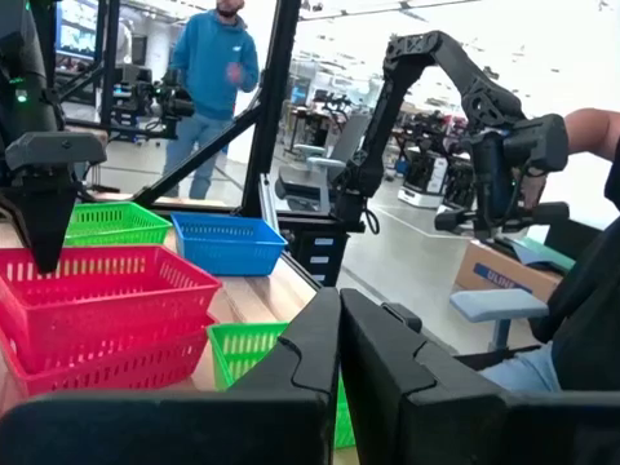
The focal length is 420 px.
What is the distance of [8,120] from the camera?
295mm

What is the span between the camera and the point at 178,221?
0.661 m

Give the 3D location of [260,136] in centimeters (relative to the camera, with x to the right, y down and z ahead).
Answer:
(-8.9, -17.2, 74.9)

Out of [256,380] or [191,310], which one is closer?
[256,380]

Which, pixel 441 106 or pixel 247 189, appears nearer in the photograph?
pixel 247 189

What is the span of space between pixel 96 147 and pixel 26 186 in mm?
62

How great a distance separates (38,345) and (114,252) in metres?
0.120

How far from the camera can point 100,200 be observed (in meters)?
0.716

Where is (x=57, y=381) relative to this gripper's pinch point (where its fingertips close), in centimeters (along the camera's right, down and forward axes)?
(-18.5, 8.4, 17.7)

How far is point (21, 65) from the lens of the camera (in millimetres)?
294

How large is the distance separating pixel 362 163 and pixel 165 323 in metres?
0.569

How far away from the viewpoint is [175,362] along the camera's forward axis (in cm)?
35.8

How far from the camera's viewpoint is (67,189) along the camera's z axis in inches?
13.00

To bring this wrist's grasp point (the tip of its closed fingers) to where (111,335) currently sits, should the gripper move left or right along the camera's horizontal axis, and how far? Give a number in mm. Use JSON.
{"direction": "left", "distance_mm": 157}

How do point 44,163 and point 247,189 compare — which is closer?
point 44,163

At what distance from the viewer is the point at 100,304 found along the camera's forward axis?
0.292m

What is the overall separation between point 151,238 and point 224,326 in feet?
0.888

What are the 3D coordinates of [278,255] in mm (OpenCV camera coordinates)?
(-48, 34, 630)

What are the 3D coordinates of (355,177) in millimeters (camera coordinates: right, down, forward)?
(92, -110, 844)

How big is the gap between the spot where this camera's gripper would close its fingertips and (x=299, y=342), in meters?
0.038

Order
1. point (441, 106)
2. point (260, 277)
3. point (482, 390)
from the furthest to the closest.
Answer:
point (441, 106), point (260, 277), point (482, 390)

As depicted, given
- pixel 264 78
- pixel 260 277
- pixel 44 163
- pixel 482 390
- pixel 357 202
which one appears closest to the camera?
pixel 482 390

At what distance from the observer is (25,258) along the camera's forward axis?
13.13 inches

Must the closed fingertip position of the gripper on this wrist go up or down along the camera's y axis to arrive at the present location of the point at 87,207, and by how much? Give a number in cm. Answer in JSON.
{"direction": "up", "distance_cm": 5.7}

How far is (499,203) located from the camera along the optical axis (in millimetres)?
508

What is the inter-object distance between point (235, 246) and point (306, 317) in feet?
1.709

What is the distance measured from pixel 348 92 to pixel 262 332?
155.98 inches
